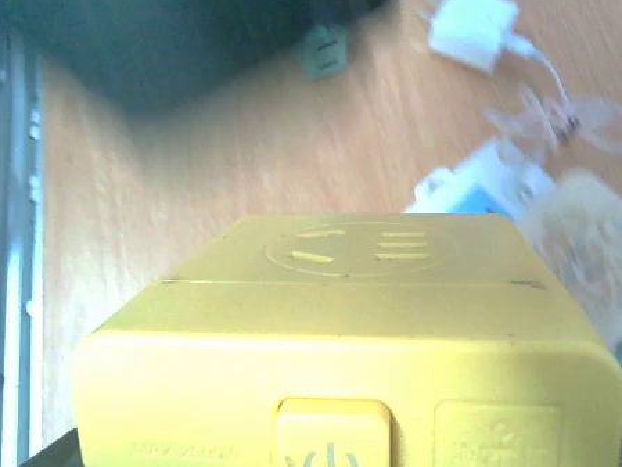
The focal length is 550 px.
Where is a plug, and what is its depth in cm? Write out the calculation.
Pixel: (471, 25)
Opposite edges: (437, 12), (509, 40)
Size in pixels = sqrt((509 - 437)^2 + (40 - 12)^2) = 77 px
Physical size: about 4.6 cm
Depth = focal length * physical size / size in pixels = 550 * 4.6 / 77 = 32.9 cm
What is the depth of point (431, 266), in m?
0.089
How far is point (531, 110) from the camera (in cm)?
33.3
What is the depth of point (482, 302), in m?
0.073
